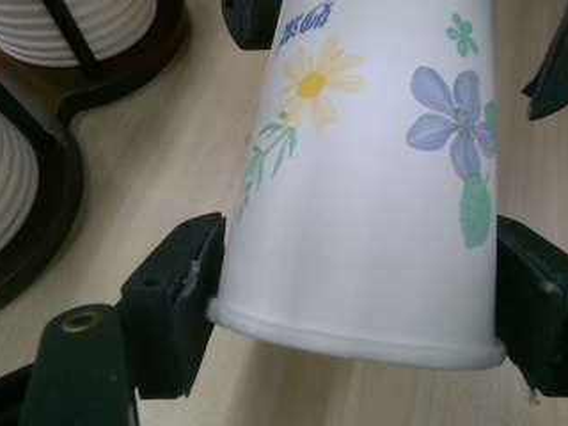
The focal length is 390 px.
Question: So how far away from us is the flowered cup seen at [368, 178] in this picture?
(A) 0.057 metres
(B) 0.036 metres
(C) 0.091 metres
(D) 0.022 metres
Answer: (A)

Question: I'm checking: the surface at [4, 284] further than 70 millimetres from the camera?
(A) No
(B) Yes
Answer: (B)

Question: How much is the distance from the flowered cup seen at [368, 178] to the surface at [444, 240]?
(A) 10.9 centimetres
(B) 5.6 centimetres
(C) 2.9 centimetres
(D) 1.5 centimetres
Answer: (D)

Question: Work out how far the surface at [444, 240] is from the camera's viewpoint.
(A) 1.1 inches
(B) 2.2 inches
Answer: (B)

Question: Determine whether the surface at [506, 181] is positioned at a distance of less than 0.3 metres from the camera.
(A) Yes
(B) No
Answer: (A)

